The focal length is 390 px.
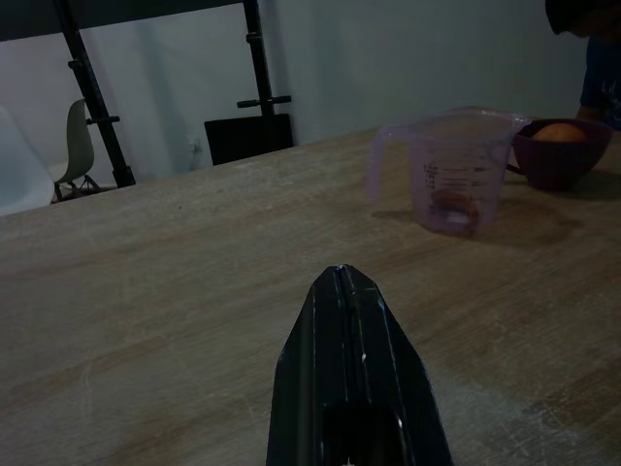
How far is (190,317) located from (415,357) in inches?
11.16

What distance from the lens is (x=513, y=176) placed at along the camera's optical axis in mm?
497

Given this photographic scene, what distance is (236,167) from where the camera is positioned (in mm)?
665

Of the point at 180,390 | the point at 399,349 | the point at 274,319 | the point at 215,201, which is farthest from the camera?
the point at 215,201

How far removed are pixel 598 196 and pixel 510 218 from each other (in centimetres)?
11.2

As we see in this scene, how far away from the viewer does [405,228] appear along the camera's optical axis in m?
0.416

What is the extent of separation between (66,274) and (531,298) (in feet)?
1.468

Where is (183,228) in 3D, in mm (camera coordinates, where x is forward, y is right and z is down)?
(477, -156, -9)

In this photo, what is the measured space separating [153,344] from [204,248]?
0.474ft

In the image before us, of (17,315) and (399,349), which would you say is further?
(17,315)

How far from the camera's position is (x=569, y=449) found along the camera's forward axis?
0.198 m

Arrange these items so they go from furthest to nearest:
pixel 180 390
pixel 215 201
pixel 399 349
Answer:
1. pixel 215 201
2. pixel 180 390
3. pixel 399 349

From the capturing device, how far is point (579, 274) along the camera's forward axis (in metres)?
0.317

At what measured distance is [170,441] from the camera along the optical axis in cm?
22.8

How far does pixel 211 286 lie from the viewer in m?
0.362

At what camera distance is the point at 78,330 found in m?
0.328

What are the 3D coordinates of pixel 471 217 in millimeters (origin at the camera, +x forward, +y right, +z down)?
(385, 158, -18)

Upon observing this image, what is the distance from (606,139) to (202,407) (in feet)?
1.518

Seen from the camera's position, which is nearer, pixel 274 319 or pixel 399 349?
pixel 399 349

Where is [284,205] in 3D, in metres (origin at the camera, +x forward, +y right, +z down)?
(0.504, -0.035, -0.040)

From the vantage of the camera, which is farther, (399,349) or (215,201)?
(215,201)

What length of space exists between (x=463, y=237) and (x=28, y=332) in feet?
1.339

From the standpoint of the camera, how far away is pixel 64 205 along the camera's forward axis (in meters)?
0.597
